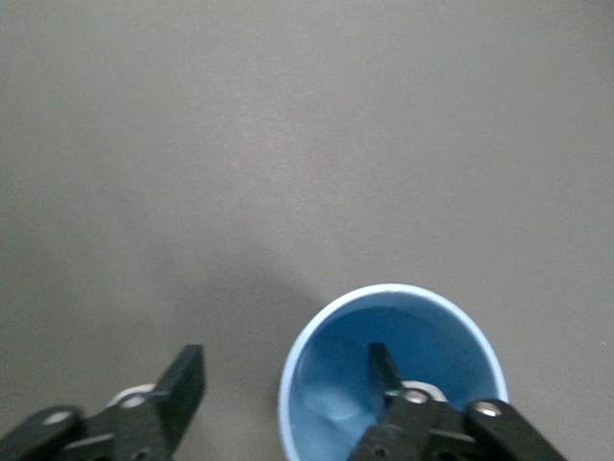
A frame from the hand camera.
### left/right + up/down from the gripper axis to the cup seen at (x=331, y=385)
right: 2.3 cm; down: 3.2 cm

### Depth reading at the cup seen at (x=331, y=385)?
22.0 cm

